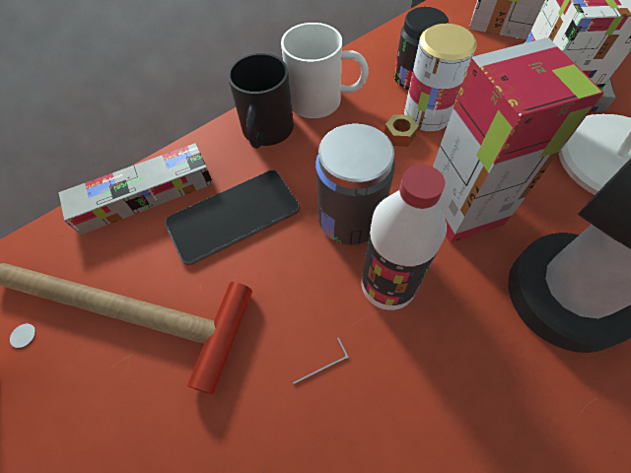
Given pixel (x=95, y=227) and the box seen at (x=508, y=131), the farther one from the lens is pixel (x=95, y=227).
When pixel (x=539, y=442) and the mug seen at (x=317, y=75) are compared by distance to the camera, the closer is pixel (x=539, y=442).
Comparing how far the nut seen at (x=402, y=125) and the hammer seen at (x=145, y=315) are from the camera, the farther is the nut.
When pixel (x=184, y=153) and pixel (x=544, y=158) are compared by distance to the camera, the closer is pixel (x=544, y=158).
